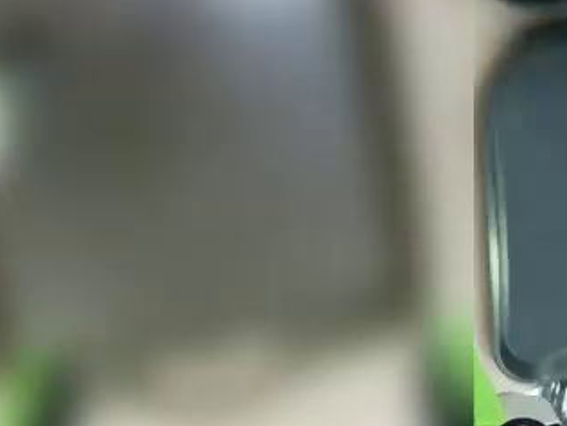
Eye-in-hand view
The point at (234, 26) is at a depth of 0.336 m.
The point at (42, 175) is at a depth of 0.350 m.
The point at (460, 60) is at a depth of 0.368 m.
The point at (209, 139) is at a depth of 0.359 m.
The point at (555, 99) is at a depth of 0.388 m.
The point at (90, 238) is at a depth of 0.371 m.
